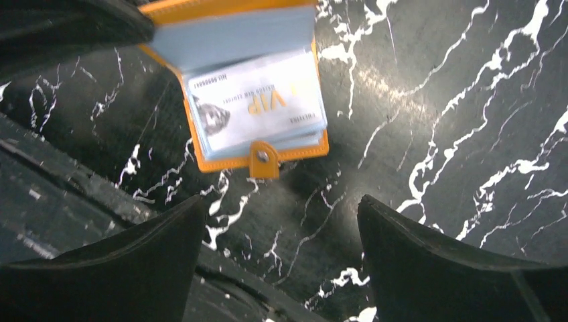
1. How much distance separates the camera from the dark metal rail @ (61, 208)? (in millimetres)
265
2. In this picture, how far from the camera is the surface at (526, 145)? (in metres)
0.211
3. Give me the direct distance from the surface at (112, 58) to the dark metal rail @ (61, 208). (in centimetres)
14.9
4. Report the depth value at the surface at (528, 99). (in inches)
8.0
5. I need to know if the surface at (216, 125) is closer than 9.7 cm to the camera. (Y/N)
N
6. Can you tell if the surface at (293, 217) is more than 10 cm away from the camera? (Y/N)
Y
